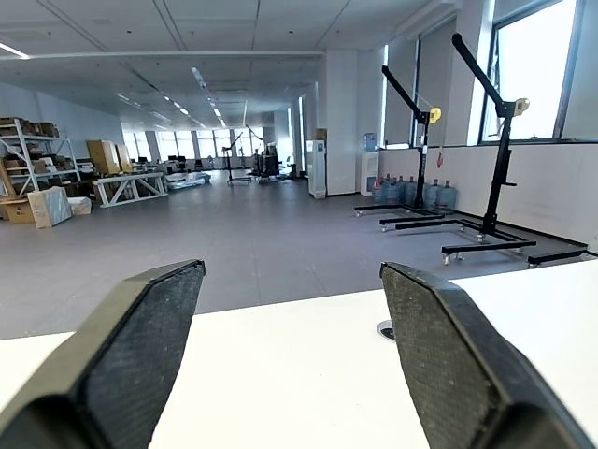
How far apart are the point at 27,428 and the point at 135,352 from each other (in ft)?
0.068

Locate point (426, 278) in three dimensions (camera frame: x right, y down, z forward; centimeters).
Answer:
(3.4, 0.9, 7.5)

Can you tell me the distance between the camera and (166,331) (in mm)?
74

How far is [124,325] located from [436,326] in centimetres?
6.8

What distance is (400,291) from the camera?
0.281 ft

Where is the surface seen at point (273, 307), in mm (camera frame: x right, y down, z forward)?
(-47, 113, 512)

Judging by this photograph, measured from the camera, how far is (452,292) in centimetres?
6.6

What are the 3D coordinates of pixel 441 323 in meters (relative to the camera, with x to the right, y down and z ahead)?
(0.032, 0.018, 0.064)

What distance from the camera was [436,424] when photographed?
0.067m

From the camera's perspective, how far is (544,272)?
59.0cm

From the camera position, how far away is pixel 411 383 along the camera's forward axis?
79mm

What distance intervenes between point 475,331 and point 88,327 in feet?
0.255

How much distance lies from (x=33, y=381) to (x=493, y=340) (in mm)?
84

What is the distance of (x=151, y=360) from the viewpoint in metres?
0.067

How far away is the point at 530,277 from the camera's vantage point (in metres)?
0.575

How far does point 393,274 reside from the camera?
92mm
